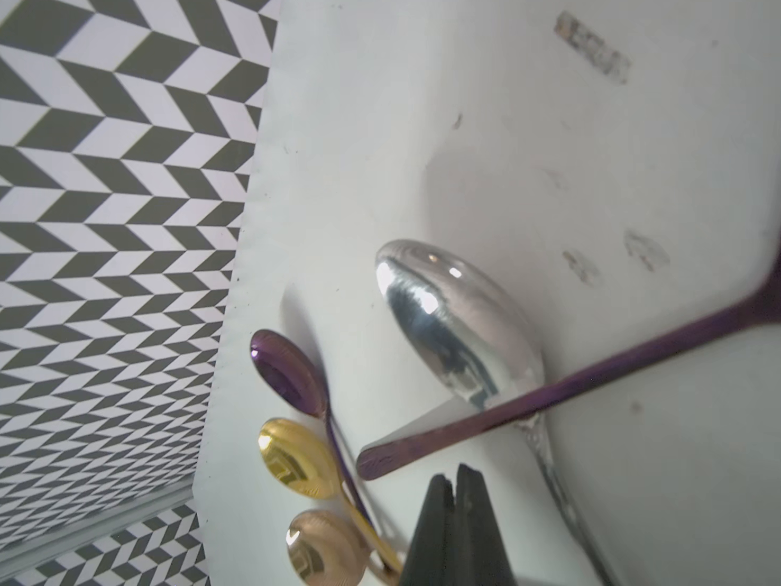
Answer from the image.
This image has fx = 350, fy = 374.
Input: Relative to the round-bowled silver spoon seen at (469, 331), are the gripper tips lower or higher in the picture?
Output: Lower.
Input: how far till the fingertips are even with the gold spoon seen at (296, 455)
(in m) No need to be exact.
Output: 0.05m.
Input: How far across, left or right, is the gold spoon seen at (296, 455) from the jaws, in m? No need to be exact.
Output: Left by 0.06m.
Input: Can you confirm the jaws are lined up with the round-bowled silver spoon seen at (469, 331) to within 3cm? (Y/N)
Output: N.
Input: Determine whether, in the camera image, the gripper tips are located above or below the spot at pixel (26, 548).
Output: Above.
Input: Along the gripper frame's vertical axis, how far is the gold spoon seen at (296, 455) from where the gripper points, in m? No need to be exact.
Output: Down by 0.05m.
